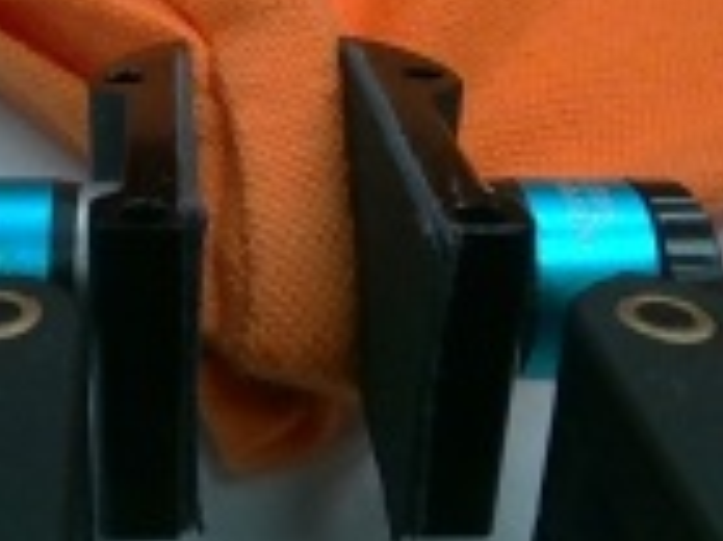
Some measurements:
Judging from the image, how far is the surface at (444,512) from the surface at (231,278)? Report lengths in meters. ~0.024 m
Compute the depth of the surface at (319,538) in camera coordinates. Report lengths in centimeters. ~10.0 cm
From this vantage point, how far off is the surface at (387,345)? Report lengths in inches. ~3.4 in
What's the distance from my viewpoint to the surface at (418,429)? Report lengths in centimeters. ~8.2 cm
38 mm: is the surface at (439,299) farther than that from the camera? yes
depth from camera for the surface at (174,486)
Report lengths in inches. ~3.3 in
